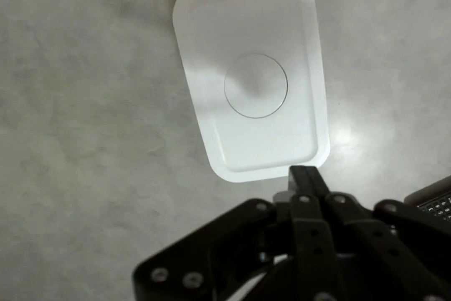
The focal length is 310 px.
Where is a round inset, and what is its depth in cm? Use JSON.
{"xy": [255, 78], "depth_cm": 24.2}
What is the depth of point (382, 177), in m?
0.44
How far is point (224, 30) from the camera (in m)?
0.23
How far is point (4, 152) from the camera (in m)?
0.48
